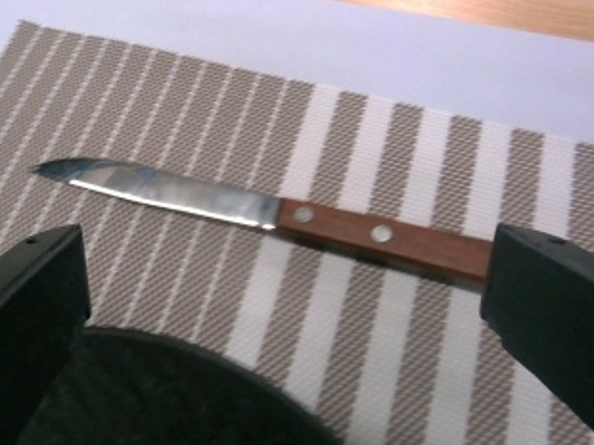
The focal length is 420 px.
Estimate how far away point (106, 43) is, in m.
0.197
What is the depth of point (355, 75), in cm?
17.7
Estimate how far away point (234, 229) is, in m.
0.158
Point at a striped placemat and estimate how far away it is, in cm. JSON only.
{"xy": [363, 334], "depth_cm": 14.0}
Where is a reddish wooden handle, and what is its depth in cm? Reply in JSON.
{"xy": [426, 250], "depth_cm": 13.8}
